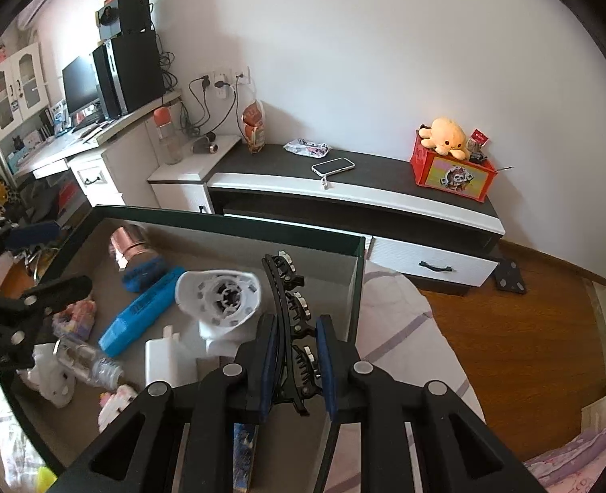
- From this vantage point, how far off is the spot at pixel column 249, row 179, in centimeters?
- around 88.4 cm
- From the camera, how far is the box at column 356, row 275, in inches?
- around 6.1 in
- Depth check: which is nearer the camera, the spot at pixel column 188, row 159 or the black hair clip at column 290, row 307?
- the black hair clip at column 290, row 307
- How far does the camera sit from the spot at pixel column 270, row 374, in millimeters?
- around 75 mm
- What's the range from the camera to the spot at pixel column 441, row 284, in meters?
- around 0.973 m
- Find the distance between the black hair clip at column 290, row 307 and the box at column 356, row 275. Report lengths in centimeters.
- around 5.4 cm
